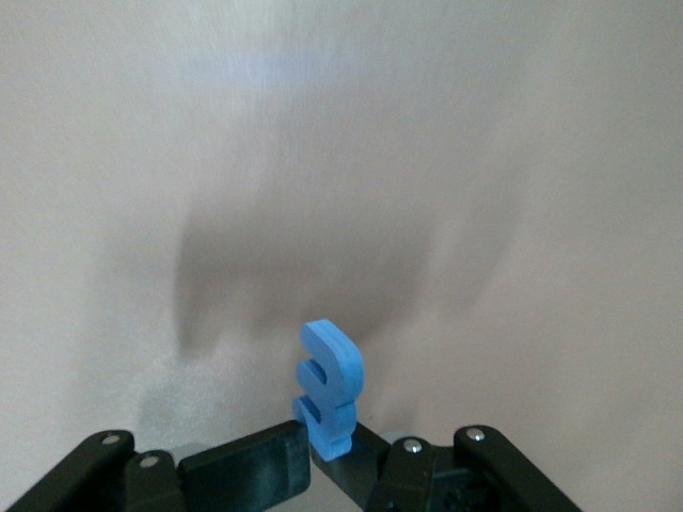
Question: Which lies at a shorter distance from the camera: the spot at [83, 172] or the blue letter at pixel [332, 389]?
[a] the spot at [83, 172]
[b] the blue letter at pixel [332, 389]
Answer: b

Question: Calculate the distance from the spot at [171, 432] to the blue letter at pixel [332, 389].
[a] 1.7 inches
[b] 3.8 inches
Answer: b

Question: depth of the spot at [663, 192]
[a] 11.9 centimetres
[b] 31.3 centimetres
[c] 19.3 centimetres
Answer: c

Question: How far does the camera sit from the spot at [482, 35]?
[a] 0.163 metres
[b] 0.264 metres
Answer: a

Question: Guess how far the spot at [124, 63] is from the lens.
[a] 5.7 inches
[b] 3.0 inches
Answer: a

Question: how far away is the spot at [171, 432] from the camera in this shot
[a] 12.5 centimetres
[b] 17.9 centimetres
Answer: b

